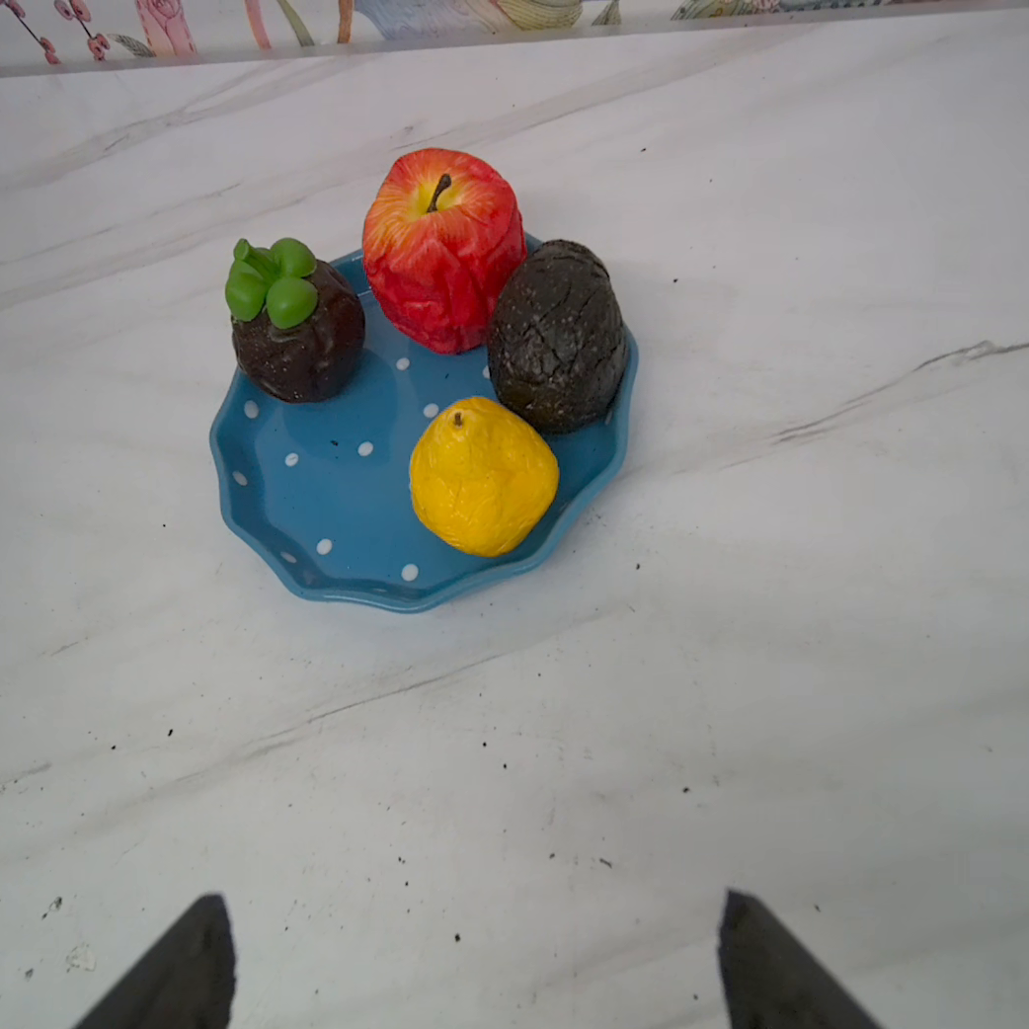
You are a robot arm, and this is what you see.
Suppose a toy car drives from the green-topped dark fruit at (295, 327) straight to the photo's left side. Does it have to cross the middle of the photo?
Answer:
No.
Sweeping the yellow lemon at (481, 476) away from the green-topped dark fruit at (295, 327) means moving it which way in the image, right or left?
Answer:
Right.
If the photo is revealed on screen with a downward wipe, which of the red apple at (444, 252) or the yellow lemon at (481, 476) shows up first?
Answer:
The red apple.
